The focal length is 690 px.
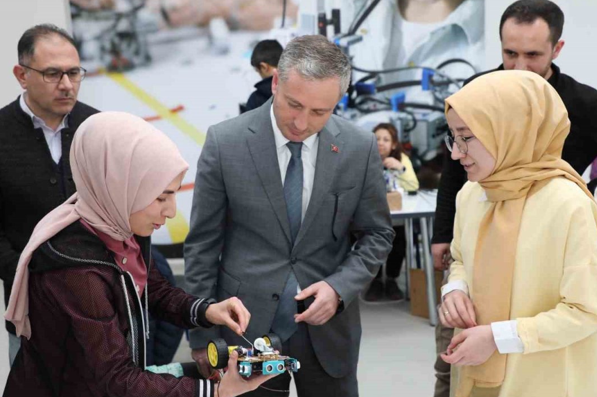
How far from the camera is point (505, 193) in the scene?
163cm

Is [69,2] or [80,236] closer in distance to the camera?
[80,236]

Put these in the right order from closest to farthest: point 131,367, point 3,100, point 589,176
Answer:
point 131,367
point 589,176
point 3,100

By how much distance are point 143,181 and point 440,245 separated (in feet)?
4.45

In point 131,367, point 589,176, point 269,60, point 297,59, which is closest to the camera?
point 131,367

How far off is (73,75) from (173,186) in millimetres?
1160

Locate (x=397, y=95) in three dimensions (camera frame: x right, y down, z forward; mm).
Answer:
(894, -932, 6181)

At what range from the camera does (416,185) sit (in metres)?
5.26

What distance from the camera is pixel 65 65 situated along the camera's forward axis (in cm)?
246

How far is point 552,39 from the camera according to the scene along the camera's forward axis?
242cm

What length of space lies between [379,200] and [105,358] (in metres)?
1.02

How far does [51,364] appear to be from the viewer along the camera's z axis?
4.98ft

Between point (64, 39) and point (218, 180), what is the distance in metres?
0.98

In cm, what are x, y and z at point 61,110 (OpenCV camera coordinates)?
(-84, -31, 244)

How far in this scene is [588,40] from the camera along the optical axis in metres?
6.00

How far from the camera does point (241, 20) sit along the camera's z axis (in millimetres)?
6061

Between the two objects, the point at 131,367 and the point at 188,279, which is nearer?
the point at 131,367

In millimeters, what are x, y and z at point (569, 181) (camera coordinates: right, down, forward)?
(639, -39, 1612)

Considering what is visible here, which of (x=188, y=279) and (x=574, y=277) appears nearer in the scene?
(x=574, y=277)

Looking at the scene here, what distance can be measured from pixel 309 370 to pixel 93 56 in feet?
15.4

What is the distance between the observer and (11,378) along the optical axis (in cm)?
156

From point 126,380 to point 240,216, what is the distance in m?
0.70

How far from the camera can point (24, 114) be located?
2.43 m
